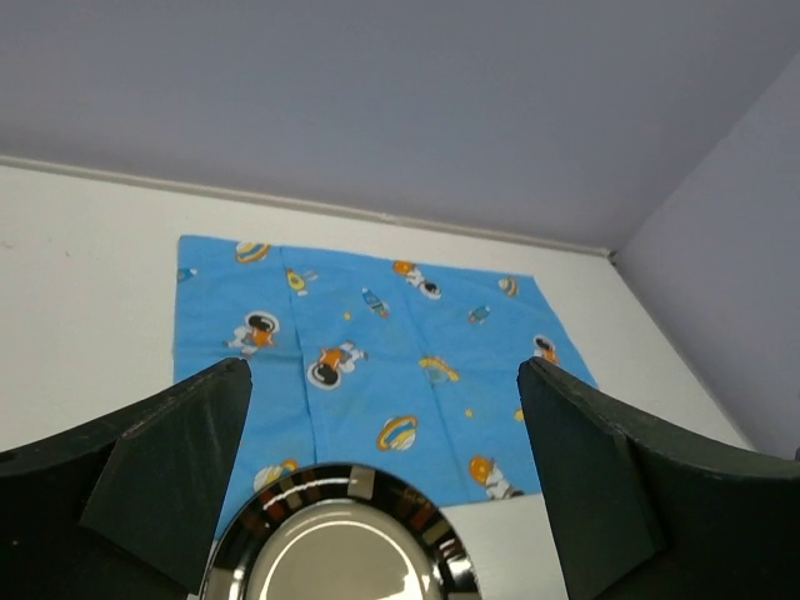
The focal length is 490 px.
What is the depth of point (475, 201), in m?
0.843
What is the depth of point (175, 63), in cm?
55.7
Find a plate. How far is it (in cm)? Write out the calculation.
Pixel: (348, 531)
Edge pixels: (226, 531), (454, 531)
Apparent span = 454 − 226 = 228 px
Actual span ≈ 19.4 cm
Distance from the camera = focal length × actual span ÷ apparent span = 490 × 19.4 ÷ 228 = 41.7 cm
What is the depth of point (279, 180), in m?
0.711
